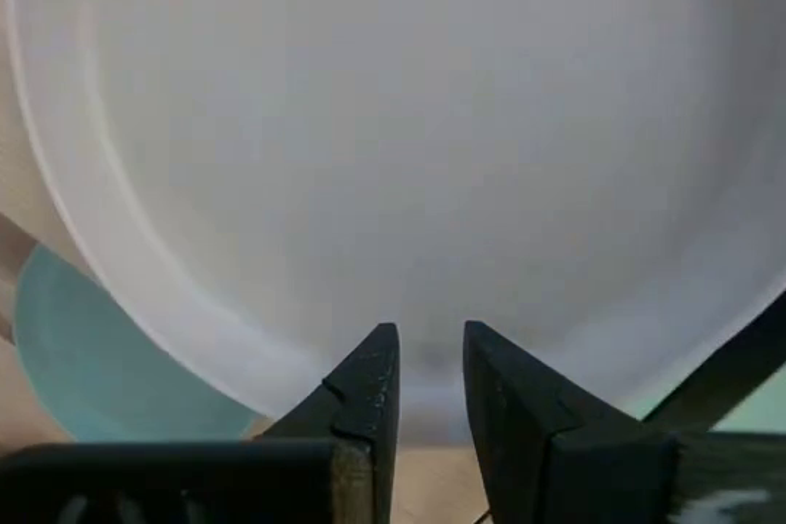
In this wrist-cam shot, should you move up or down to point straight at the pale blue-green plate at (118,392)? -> down
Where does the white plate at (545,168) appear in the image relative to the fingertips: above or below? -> above
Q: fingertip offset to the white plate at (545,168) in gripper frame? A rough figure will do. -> right: 3 cm, up: 4 cm and forward: 2 cm
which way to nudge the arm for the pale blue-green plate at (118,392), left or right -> left
